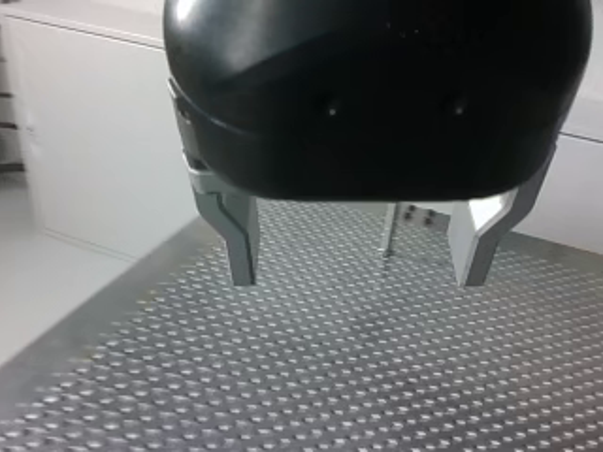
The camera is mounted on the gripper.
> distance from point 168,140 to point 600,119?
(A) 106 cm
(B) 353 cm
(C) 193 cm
(A)
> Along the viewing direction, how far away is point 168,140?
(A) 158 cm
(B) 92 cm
(A)
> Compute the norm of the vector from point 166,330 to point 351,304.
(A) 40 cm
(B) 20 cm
(B)
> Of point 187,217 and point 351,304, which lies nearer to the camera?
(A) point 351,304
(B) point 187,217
(A)
